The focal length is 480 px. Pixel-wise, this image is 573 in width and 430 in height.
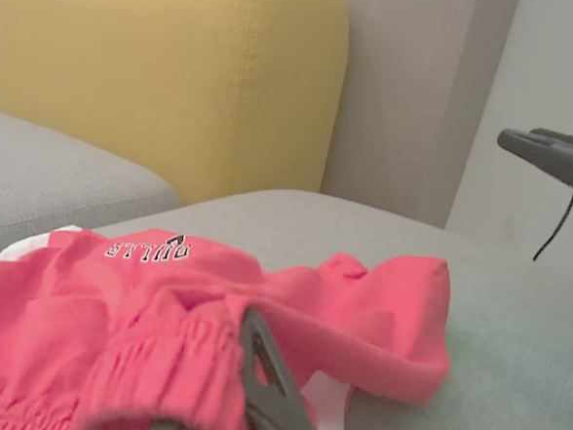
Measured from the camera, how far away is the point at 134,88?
80.5 cm

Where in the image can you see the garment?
(129, 344)

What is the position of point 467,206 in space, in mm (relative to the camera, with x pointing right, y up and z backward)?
(395, 14, -1118)

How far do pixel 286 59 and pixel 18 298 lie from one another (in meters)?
0.614

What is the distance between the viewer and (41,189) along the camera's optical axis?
55.5 cm

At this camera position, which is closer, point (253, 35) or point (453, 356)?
point (453, 356)

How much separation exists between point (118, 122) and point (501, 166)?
77.3 cm

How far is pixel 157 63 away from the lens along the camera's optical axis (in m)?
0.771

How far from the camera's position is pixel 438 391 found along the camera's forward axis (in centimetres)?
26.7

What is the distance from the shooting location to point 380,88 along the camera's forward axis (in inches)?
36.01

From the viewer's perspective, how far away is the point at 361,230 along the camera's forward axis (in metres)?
0.525

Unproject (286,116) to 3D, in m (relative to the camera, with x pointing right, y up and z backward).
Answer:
(-0.001, 0.154, -0.796)

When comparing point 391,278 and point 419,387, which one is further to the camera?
point 391,278

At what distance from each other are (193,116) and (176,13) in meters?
0.149

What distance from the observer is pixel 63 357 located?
14.8 cm

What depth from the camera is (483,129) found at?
3.502 ft

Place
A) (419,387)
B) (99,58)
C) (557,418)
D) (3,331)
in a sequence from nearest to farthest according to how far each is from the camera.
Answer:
(3,331)
(419,387)
(557,418)
(99,58)

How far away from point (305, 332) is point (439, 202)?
910 millimetres
